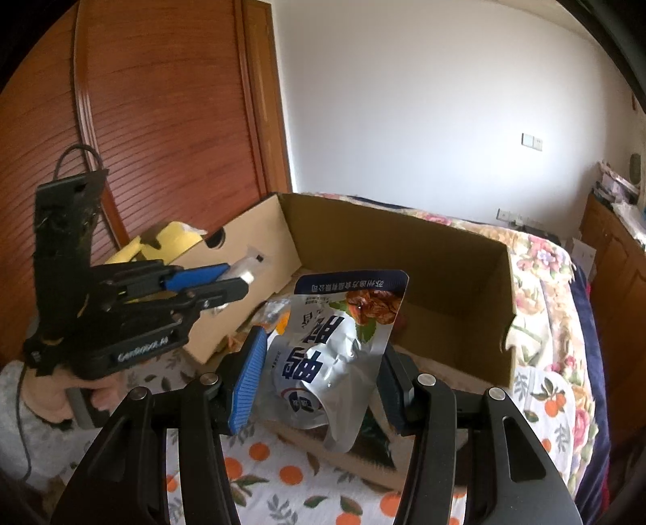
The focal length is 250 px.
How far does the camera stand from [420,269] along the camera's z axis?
0.917 ft

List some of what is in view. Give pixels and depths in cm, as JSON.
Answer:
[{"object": "silver pouch", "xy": [335, 347], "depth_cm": 10.0}]

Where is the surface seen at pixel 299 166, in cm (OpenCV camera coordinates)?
(-15.5, -92.3, 213.0)

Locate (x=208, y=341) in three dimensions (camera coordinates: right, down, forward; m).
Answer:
(-0.129, 0.088, 0.269)

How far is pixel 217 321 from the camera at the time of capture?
0.916ft

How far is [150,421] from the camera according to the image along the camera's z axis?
0.176 ft

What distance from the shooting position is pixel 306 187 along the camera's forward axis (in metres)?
2.230

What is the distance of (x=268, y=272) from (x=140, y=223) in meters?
0.606

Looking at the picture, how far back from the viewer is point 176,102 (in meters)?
0.611

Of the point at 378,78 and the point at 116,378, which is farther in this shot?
the point at 378,78

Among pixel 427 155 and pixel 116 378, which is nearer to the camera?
pixel 116 378

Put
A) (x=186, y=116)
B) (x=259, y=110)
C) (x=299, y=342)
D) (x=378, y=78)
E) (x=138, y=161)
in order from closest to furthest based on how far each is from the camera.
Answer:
(x=299, y=342), (x=138, y=161), (x=186, y=116), (x=259, y=110), (x=378, y=78)

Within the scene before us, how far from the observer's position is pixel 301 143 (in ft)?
6.474

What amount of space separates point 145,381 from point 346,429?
0.292 m

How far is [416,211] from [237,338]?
1.076 meters

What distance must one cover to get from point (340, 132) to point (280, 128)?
51.4 cm

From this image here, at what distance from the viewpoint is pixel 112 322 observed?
0.105 meters

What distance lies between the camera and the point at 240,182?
1.003 metres
